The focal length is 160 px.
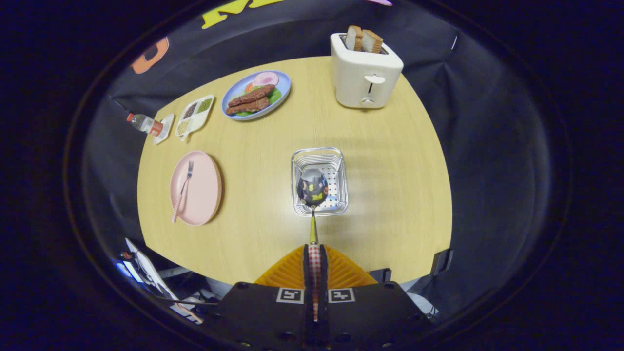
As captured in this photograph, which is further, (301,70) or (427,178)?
(301,70)

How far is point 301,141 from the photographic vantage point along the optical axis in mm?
336

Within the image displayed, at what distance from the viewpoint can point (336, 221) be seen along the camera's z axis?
29.6 centimetres

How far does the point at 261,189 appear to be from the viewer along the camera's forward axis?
12.69 inches

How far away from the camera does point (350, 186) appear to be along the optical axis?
0.308 m

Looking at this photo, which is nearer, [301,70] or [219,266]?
[219,266]

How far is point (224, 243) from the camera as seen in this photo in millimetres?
300

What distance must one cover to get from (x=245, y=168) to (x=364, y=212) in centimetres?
28.1

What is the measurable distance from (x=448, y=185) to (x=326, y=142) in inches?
13.05

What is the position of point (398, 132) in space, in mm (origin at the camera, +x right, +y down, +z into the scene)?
(194, -126, 323)

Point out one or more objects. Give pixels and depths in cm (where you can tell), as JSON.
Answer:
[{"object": "small divided dish", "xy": [195, 116], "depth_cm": 35.7}, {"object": "pink plate", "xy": [204, 195], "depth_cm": 32.1}, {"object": "white toaster", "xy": [364, 73], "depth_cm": 20.4}, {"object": "wire cutlery holder", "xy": [341, 160]}, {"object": "bottle", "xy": [142, 123]}, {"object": "fork", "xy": [179, 197]}]

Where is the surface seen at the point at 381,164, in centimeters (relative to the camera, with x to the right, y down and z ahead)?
(13.8, -3.5, 31.2)

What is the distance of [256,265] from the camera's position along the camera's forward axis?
287mm

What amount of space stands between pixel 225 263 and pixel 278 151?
1.137 feet

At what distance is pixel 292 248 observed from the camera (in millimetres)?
294

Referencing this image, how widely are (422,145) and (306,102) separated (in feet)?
1.036

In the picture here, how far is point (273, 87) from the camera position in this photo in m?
0.340

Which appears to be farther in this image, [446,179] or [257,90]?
[257,90]
